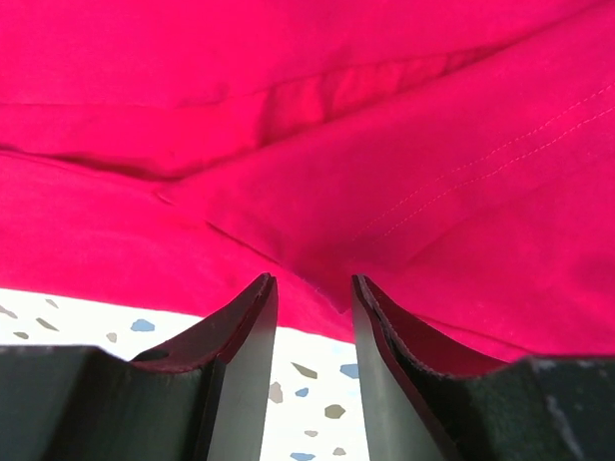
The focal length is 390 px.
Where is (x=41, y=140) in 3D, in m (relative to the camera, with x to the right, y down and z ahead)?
(-0.128, -0.044, 0.191)

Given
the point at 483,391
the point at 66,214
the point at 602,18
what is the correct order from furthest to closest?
the point at 66,214
the point at 602,18
the point at 483,391

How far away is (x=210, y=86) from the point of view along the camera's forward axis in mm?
153

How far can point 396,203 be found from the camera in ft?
0.520

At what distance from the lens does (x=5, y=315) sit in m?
0.277

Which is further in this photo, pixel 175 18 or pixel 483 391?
pixel 175 18

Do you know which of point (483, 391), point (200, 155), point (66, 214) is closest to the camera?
point (483, 391)

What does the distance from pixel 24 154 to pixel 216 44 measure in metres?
0.123

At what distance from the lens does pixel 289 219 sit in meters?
0.170

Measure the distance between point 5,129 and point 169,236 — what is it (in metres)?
0.096

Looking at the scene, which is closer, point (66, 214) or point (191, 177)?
point (191, 177)

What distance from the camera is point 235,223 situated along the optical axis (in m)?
0.173

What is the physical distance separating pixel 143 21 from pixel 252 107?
2.01 inches

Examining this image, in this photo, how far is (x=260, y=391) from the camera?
108 millimetres

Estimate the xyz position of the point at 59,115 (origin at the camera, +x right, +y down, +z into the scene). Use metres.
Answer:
(-0.113, -0.053, 0.180)

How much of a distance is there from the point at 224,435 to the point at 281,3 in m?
0.133

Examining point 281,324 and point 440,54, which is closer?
point 440,54

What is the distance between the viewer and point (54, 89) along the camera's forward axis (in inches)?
6.79

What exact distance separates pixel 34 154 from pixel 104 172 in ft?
0.136

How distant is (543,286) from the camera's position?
0.160 meters

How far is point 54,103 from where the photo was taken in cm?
17.6

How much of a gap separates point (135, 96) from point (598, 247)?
0.640 feet

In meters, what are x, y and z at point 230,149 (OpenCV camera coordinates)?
(-0.032, -0.034, 0.166)
